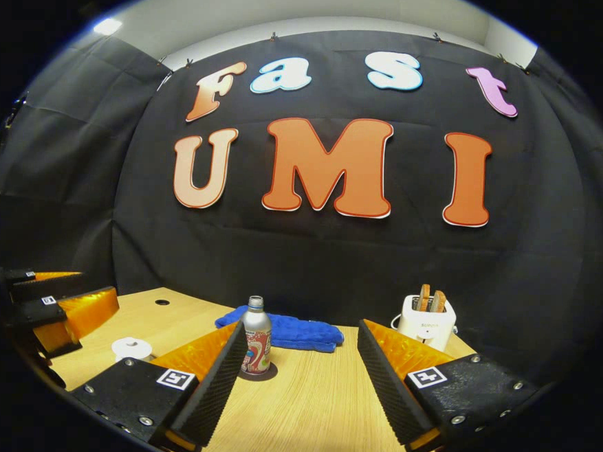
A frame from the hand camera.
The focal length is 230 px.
Which object has the greater depth, point x=234, y=241 or the bottle @ x=256, y=336?
point x=234, y=241
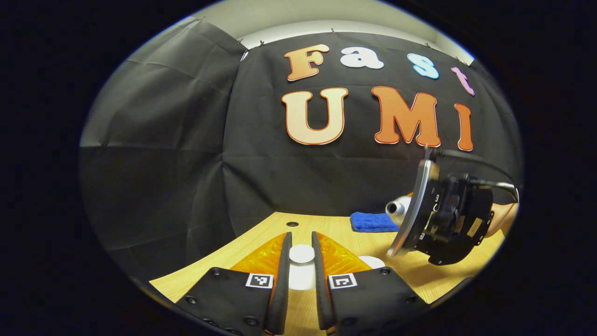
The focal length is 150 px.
Which object has the greater depth, point x=201, y=207 or point x=268, y=260?
point x=201, y=207
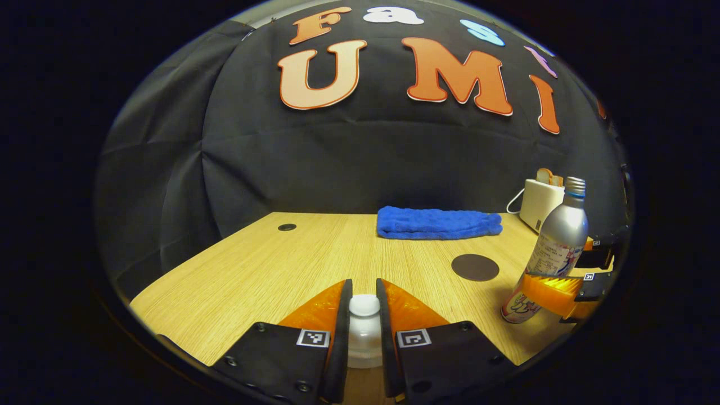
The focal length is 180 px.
Which object has the greater depth, the teacup lid @ x=364, y=306 or point x=266, y=304?
point x=266, y=304
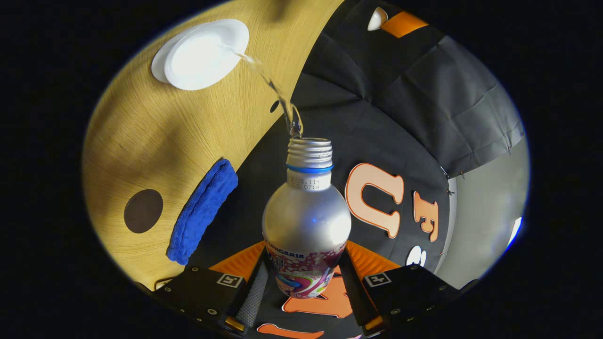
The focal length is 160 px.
Which object has the greater depth, the folded blue cloth @ x=202, y=217 or point x=252, y=265?
the folded blue cloth @ x=202, y=217
